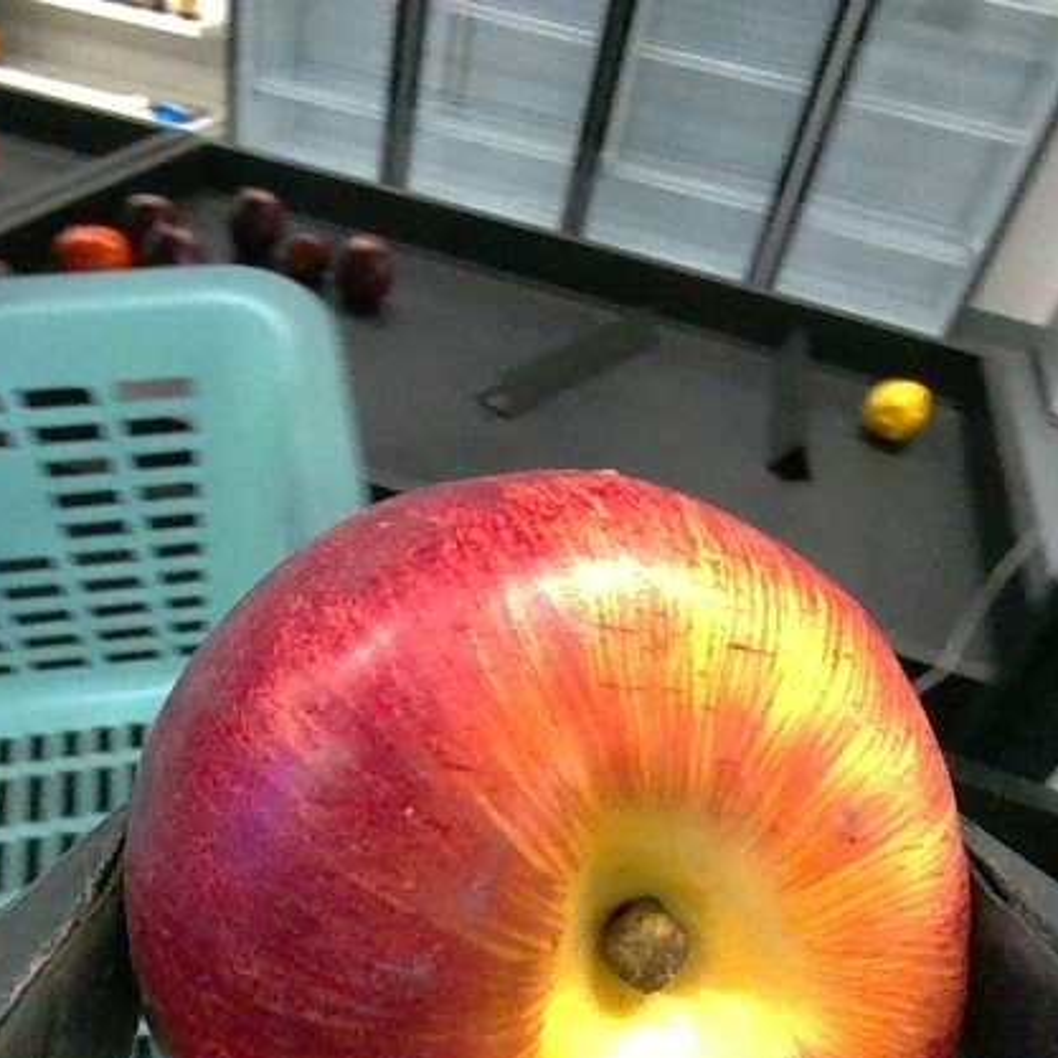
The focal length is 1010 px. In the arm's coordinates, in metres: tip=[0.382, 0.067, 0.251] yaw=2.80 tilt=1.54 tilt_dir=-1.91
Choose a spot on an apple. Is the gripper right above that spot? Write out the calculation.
Apple: at (483, 764)
Going straight down, the gripper lands at: (536, 847)
Gap right in the image: about -0.010 m
Gap up in the image: about -0.019 m (measured parallel to the ground, though from here the point appears above the landing spot)
Image right, in the arm's axes = (cos(yaw), sin(yaw)) = (cos(2.80), sin(2.80)) = (-0.942, 0.335)
Image up, in the arm's axes = (-sin(yaw), cos(yaw)) = (-0.335, -0.942)
Move = gap right * image right + gap up * image up = -0.010 * (-0.942, 0.335) + (-0.019) * (-0.335, -0.942) = (0.016, 0.015) m
Target = tip + move = (0.382, 0.067) + (0.016, 0.015) = (0.398, 0.082) m
Distance to move = sqrt(0.016^2 + 0.015^2) = 0.022 m
Lined up (within 0.02 m)? 0.022 >= 0.02, so no
